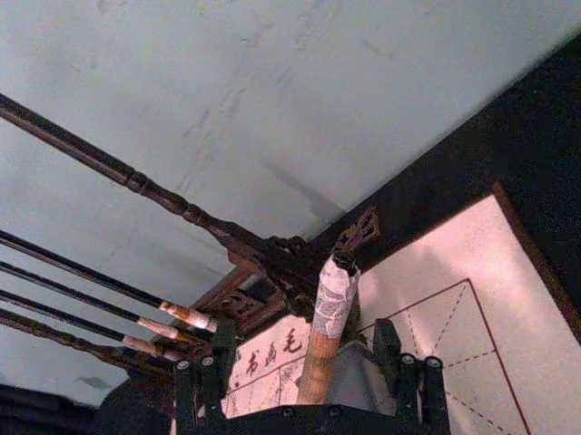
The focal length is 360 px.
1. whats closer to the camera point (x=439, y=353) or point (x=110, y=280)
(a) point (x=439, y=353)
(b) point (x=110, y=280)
a
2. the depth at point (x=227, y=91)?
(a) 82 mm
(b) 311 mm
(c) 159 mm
b
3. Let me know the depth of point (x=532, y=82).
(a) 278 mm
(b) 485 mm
a
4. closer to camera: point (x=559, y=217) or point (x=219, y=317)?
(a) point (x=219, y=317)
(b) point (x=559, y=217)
b
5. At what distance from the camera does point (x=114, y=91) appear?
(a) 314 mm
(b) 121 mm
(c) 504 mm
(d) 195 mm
a
